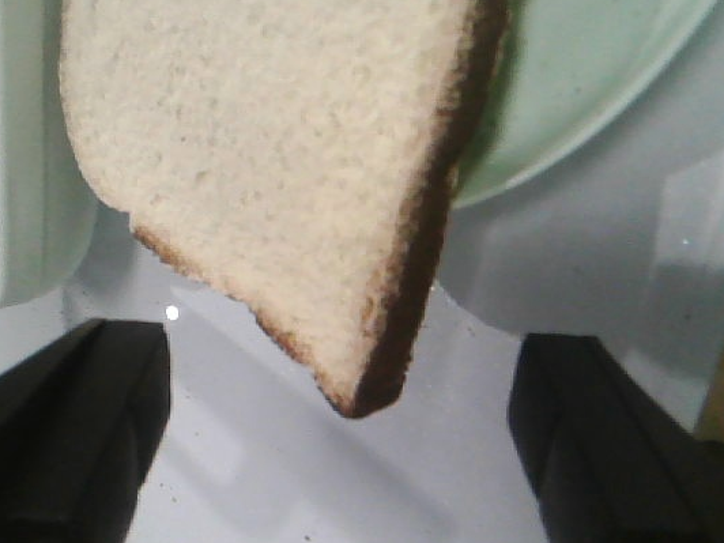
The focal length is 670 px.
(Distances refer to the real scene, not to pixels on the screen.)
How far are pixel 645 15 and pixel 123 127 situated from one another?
0.138 meters

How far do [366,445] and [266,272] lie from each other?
3.11 inches

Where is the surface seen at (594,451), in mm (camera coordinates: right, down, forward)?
(29, 22, 87)

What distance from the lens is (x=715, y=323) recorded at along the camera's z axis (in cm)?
14.0

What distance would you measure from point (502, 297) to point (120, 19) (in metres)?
0.129

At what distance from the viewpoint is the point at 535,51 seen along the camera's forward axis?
0.481 feet

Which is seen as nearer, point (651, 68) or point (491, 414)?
point (651, 68)

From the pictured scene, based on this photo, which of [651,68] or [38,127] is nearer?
[651,68]

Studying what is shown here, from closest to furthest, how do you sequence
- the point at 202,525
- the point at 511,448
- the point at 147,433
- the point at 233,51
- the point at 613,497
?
1. the point at 613,497
2. the point at 147,433
3. the point at 233,51
4. the point at 511,448
5. the point at 202,525

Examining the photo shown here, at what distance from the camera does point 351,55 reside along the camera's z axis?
0.441 feet

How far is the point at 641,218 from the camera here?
14.3cm

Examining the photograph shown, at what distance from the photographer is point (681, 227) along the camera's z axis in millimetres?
139

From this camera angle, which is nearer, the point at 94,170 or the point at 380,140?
the point at 380,140

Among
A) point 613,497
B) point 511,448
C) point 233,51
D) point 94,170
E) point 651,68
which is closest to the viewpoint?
point 613,497

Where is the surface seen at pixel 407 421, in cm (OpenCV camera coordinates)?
(1.3, 4.3, 19.9)

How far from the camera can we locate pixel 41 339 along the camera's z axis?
0.361 metres

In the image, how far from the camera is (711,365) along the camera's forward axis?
143mm

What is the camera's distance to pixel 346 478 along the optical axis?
0.221 m

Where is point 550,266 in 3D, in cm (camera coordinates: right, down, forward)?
(4.4, -0.1, 15.9)

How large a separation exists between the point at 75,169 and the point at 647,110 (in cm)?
18.9

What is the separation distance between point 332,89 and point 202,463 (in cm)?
18.9

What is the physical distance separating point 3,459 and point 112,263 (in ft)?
0.748

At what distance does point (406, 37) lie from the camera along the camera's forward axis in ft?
0.411
